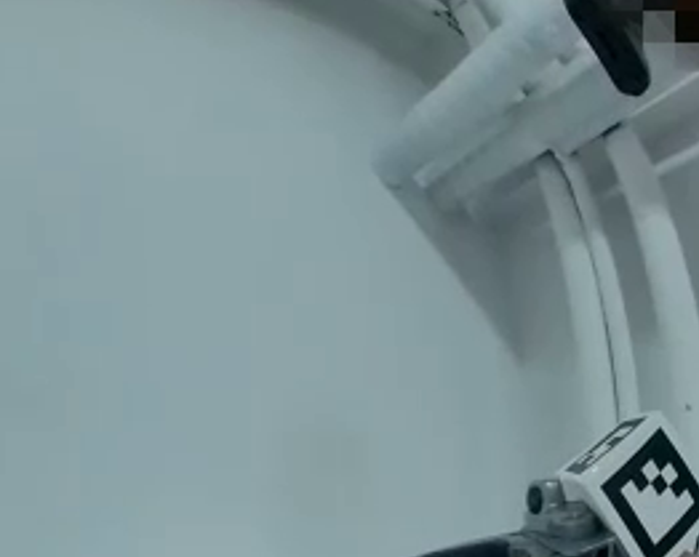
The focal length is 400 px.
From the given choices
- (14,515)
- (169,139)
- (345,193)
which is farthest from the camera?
(345,193)

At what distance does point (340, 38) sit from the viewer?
1324 mm

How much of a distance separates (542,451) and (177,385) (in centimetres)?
98.9

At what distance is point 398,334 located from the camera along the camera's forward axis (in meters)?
0.909

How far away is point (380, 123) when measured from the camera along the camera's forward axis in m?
1.212

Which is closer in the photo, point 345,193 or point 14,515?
point 14,515

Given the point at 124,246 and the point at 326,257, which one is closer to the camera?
the point at 124,246

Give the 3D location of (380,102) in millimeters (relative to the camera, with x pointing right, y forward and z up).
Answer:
(107, 1266, 526)

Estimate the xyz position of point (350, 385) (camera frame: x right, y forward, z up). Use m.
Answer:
(0.008, 0.777, -0.203)

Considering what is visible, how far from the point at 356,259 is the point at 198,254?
0.356 metres

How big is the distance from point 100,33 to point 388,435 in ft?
3.589

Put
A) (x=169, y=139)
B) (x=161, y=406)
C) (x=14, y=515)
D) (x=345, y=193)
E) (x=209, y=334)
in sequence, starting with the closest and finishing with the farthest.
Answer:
(x=14, y=515)
(x=161, y=406)
(x=209, y=334)
(x=169, y=139)
(x=345, y=193)

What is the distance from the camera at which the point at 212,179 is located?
779mm

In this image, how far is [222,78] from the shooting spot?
92.8 centimetres

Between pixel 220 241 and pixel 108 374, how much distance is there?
0.325 metres

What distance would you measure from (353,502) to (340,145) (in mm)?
830

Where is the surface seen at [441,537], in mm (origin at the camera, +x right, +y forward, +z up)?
(231, 780, -532)

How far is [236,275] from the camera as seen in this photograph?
719 mm

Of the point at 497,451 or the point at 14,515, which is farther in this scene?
the point at 497,451

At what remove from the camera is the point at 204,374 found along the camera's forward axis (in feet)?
1.982

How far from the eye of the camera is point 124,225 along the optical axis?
0.629m

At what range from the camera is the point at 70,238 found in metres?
0.562

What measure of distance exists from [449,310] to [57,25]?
1.146 m
